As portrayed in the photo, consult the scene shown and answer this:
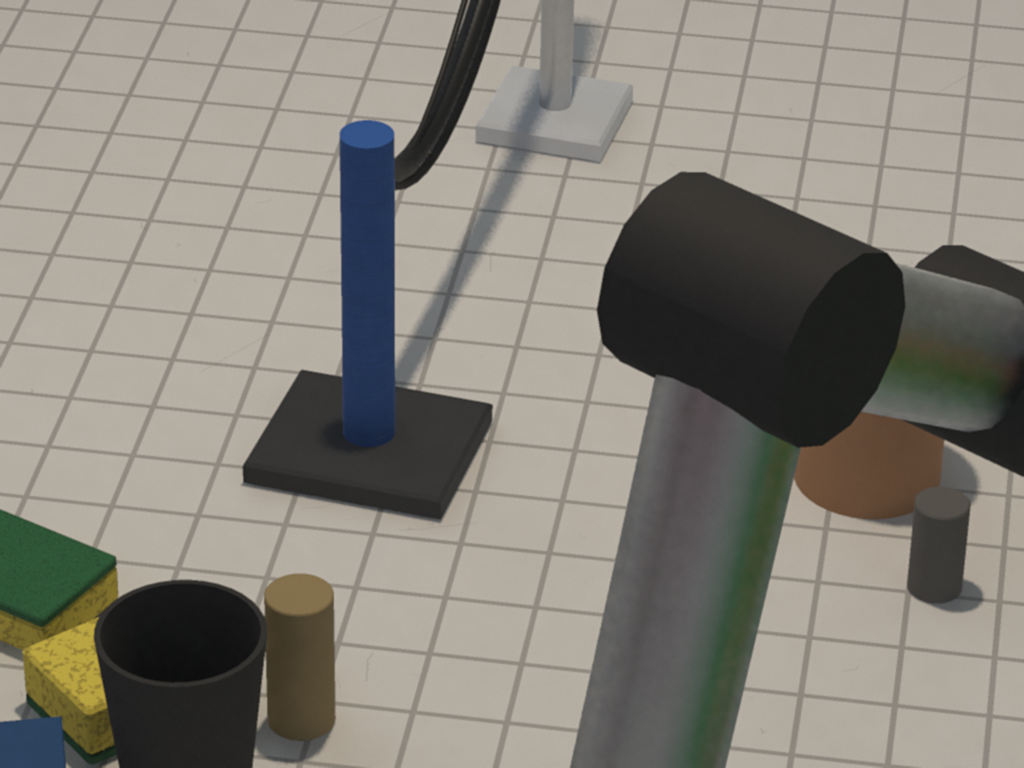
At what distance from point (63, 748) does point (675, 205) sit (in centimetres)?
50.0

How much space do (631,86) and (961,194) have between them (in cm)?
22.5

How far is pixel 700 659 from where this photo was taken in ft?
5.019

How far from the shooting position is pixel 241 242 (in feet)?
7.489

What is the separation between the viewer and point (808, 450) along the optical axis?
6.764ft

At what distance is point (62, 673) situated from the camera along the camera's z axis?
1.888 m

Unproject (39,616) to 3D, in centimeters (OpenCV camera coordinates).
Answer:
(-24.0, 11.8, 193.7)

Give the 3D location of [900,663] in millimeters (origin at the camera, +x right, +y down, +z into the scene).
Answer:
(199, 143, 1960)

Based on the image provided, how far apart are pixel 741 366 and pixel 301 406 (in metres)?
0.686

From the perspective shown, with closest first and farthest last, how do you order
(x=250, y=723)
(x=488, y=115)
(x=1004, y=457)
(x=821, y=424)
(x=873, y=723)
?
(x=821, y=424) → (x=1004, y=457) → (x=250, y=723) → (x=873, y=723) → (x=488, y=115)

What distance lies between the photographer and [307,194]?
7.640ft

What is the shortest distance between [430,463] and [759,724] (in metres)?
0.262

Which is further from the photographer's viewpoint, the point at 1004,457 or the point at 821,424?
the point at 1004,457

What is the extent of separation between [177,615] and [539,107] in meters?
0.654

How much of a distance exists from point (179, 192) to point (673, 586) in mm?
875

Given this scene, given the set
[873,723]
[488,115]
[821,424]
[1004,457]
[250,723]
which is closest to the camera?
[821,424]

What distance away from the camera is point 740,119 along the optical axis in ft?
7.909

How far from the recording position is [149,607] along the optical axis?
5.974 ft

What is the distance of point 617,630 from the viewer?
5.049 feet

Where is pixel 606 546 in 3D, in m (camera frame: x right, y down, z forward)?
(0.050, 0.087, 2.039)

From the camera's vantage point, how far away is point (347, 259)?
6.632ft

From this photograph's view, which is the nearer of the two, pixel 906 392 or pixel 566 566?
pixel 906 392

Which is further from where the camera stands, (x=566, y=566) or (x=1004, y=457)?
(x=566, y=566)
